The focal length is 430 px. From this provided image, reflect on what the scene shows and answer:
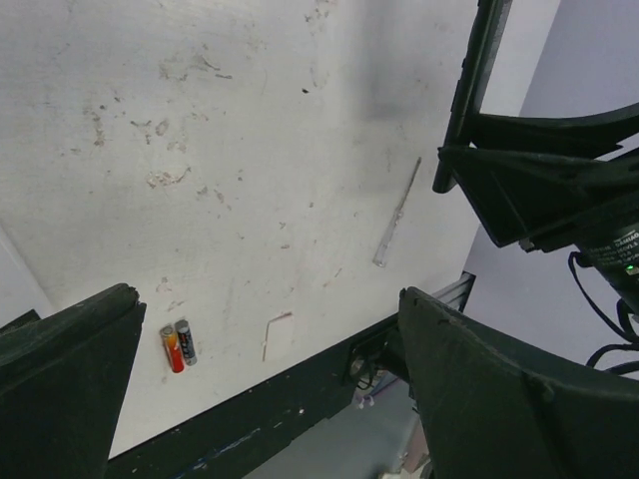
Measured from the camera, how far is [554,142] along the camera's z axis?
12.74 inches

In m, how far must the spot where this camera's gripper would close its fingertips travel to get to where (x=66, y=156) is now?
0.15

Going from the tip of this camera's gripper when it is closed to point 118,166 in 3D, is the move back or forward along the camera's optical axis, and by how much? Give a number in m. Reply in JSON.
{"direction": "forward", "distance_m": 0.092}

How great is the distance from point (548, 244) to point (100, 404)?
0.29 meters

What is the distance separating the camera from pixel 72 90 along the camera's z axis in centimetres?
20.7

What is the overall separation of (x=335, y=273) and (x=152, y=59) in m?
0.30

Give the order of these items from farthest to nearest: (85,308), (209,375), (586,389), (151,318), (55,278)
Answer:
(209,375)
(151,318)
(55,278)
(85,308)
(586,389)

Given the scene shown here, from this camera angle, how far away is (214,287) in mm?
338

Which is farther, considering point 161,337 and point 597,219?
point 161,337

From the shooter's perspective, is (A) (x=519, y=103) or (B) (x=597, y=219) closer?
(B) (x=597, y=219)

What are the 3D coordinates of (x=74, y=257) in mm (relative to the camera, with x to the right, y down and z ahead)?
(-143, 11, 240)

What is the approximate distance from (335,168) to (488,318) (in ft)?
1.98

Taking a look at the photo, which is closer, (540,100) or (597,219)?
(597,219)

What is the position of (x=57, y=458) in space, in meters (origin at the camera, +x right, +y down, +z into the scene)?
(-0.058, 0.049, 0.090)

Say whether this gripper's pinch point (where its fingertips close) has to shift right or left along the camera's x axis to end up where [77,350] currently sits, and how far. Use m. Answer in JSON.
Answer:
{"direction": "left", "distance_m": 0.040}

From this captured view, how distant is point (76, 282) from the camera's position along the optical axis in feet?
0.81

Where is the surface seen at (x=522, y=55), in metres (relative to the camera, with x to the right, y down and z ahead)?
(0.285, -0.260, 0.636)

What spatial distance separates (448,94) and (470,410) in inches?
18.84

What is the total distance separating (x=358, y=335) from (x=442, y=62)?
345 mm

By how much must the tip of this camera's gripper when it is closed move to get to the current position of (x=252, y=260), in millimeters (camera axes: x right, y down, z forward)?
(-39, -1, 214)

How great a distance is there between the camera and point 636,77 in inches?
26.15

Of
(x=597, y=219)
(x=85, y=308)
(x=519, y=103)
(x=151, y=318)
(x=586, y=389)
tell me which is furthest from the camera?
(x=519, y=103)

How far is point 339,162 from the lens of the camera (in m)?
0.40

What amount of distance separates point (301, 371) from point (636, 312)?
32.0 centimetres

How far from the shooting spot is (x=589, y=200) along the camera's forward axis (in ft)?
0.91

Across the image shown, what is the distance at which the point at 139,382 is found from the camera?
31.6cm

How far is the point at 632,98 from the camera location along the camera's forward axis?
26.43 inches
